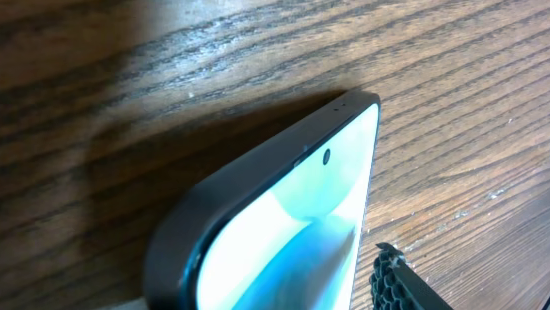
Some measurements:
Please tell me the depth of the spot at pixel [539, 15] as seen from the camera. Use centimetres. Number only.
12
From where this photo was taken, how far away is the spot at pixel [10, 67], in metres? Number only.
0.06
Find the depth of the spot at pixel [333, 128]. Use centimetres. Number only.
8
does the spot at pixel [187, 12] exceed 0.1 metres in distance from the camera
no
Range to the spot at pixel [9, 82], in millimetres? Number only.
58
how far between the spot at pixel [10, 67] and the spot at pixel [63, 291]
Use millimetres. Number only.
52
